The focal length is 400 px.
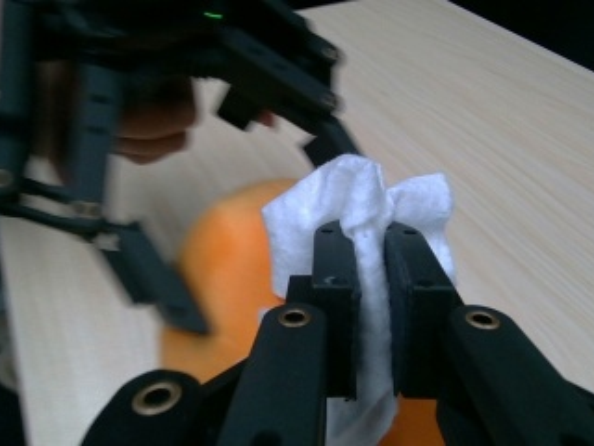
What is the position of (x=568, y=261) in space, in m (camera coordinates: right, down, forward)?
(0.187, 0.026, 0.263)

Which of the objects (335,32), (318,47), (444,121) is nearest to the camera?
(318,47)

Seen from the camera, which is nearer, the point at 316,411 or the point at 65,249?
the point at 316,411

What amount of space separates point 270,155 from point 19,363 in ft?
0.702

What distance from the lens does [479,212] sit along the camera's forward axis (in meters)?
0.294

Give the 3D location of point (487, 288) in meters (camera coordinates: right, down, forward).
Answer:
(0.121, 0.042, 0.249)

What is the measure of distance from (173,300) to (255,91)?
8.4cm

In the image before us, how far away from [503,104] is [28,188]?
415mm

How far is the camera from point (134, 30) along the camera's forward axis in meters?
0.132

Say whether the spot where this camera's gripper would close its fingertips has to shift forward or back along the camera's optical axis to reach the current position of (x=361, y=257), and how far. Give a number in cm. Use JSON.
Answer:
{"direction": "back", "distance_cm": 2.1}

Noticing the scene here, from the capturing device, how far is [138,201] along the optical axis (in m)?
0.300

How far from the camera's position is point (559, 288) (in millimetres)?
248

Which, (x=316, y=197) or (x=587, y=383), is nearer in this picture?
(x=316, y=197)

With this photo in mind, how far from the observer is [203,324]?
4.07 inches

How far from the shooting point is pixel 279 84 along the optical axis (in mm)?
150

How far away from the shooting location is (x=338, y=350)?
73 millimetres

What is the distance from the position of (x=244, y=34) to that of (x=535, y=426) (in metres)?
0.147

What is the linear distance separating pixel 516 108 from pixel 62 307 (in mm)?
423

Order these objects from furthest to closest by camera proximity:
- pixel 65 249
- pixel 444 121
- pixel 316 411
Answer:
pixel 444 121
pixel 65 249
pixel 316 411

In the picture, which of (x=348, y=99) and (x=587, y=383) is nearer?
(x=587, y=383)

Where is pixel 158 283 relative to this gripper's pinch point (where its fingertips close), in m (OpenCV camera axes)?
(-0.056, 0.011, 0.006)

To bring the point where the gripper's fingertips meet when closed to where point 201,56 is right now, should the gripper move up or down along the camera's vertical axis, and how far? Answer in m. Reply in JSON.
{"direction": "up", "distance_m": 0.067}

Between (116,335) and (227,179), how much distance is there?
138 millimetres

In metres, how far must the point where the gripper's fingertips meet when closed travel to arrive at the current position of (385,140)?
0.262

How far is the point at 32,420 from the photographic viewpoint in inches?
7.85

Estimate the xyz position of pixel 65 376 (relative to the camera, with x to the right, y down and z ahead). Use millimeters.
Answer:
(-118, 78, 214)

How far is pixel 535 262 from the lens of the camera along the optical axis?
0.262 m
